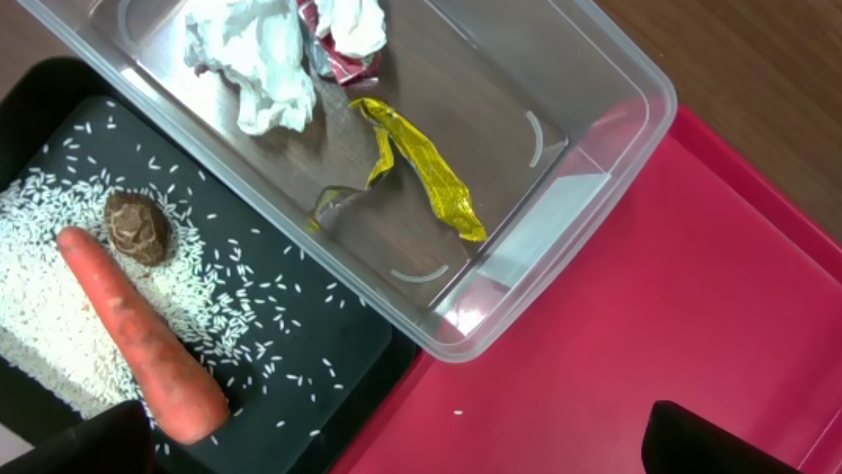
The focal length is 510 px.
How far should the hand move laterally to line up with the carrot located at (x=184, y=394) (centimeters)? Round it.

left by 12

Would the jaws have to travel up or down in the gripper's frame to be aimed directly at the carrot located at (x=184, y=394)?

down

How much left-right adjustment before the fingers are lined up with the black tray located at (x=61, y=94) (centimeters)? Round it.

left by 20

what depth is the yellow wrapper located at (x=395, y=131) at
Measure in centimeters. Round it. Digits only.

30

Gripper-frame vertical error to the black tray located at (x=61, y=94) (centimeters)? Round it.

up by 2

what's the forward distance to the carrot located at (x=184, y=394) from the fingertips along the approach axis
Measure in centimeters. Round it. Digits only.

15

